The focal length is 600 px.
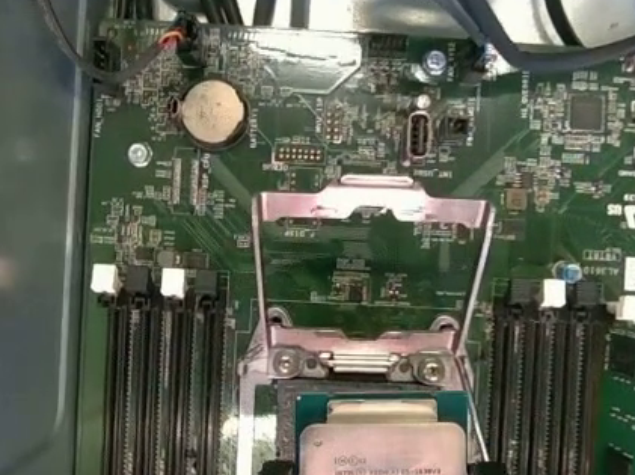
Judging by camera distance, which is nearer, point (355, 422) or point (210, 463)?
point (355, 422)

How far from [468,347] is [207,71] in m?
0.124

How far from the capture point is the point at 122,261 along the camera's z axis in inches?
7.75

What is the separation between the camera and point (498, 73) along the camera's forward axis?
0.644ft

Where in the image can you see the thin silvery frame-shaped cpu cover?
[376, 204]

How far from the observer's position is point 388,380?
188mm

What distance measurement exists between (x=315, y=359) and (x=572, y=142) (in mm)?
111

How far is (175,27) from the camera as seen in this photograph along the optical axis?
17.8cm

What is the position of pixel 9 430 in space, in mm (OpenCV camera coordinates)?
(-81, 51, 160)

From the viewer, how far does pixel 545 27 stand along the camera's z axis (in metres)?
0.210

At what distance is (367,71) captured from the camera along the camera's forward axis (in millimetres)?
197

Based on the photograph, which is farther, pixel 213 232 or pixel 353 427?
pixel 213 232

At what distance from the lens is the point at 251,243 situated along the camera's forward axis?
19.6 centimetres

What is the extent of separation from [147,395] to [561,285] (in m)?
0.135

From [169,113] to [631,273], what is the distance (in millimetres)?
160

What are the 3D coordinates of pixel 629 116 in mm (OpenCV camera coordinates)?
(104, -40, 195)

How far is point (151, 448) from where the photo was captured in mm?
193
